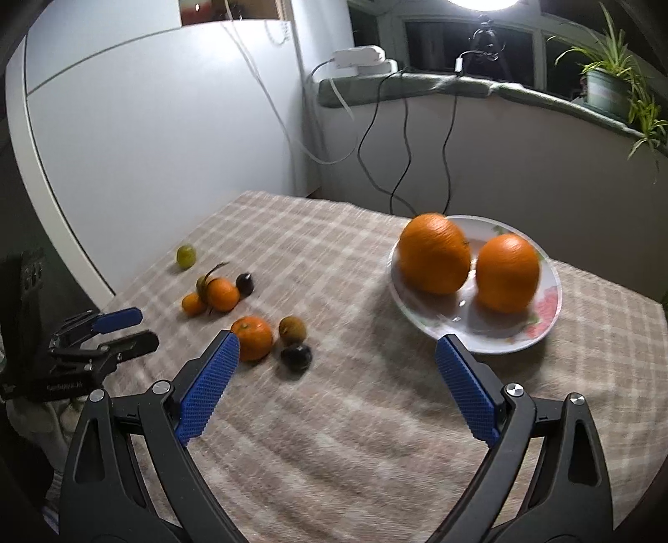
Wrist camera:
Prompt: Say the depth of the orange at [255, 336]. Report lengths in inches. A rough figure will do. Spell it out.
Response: eight inches

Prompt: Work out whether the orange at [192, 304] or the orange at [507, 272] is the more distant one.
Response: the orange at [192, 304]

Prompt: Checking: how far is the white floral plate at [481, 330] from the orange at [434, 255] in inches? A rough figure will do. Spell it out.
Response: three inches

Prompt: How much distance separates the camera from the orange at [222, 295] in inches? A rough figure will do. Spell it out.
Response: ten inches

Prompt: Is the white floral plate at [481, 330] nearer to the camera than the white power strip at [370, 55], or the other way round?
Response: the white floral plate

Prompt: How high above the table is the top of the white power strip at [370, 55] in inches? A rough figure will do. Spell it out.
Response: eleven inches

